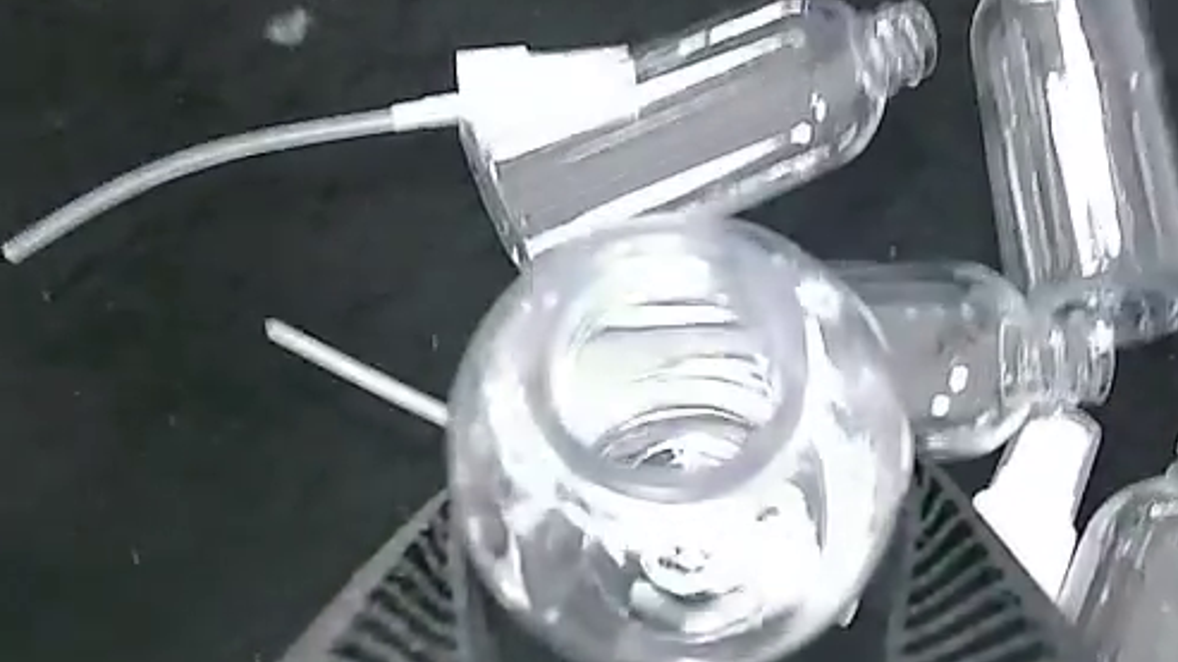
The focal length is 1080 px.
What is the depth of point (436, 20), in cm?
27.9
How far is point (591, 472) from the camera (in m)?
0.117
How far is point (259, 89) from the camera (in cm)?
27.3
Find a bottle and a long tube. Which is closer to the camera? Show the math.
Bottle: pixel (1088, 187), depth: about 22.8 cm
Long tube: pixel (431, 111), depth: about 26.8 cm
Compare the depths: 22.8 < 26.8
Closer to the camera: bottle
